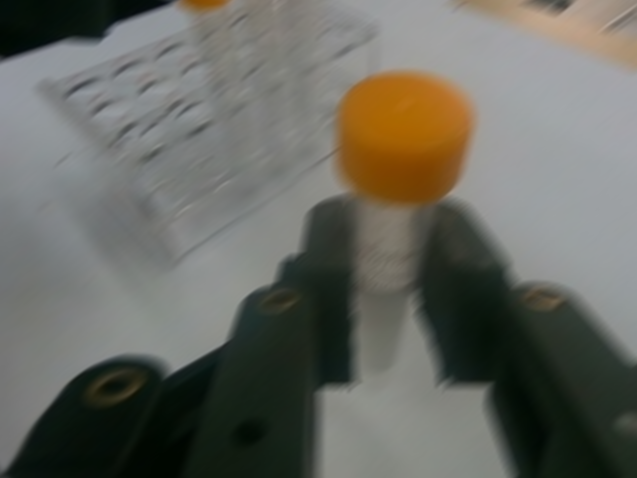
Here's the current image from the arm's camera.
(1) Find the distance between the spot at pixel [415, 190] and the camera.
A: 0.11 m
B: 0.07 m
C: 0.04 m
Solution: B
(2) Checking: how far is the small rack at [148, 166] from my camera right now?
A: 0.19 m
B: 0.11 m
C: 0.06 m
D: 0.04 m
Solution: A
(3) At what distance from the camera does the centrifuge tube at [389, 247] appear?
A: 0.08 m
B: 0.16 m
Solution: A
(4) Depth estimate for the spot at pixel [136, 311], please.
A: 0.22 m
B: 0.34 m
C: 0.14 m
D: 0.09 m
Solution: A
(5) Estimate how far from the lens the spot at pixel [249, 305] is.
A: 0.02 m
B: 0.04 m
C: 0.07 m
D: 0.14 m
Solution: C
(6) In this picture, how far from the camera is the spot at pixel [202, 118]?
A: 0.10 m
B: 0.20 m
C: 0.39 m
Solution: B
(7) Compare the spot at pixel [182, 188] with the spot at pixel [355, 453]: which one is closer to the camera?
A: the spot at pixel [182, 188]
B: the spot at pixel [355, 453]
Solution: B
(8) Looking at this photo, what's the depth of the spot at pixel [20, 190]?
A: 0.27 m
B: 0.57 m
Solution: A
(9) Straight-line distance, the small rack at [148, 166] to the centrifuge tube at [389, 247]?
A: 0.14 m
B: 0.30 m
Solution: A
